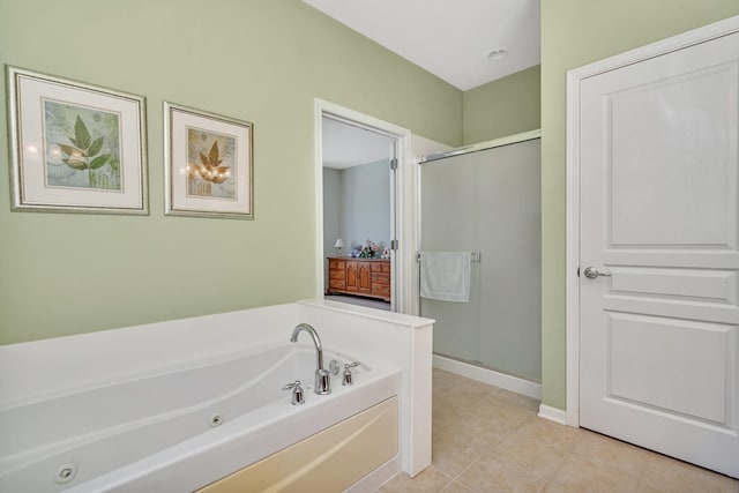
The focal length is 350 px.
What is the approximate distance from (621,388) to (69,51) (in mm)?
3106

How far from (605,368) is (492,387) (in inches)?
36.6

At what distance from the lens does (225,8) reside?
1908 mm

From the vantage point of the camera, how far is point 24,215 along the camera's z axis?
138 centimetres

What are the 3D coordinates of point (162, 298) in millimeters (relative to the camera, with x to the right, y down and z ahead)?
(-1032, 259, 1720)

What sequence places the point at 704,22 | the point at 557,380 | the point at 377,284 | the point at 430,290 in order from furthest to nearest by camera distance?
the point at 377,284
the point at 430,290
the point at 557,380
the point at 704,22

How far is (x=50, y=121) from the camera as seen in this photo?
1.42 meters

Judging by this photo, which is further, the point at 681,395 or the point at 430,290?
the point at 430,290

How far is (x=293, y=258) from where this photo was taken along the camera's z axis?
2.25 m

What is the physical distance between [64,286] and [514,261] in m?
2.68

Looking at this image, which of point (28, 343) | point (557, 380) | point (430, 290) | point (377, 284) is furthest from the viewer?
point (377, 284)

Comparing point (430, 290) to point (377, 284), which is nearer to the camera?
point (430, 290)

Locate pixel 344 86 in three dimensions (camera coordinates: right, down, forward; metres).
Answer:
(-0.18, -1.17, 2.53)

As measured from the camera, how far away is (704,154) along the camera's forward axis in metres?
1.63

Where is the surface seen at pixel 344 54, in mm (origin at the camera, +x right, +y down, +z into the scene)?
(-181, -1398, 2520)

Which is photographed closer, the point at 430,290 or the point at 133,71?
the point at 133,71

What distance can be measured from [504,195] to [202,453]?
2.48 metres

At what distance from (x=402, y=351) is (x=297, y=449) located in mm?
626

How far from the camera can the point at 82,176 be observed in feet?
4.89

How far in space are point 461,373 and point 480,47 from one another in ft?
8.85

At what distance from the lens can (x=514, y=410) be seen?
228 centimetres

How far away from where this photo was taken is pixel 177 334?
5.73 feet

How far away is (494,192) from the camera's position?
108 inches
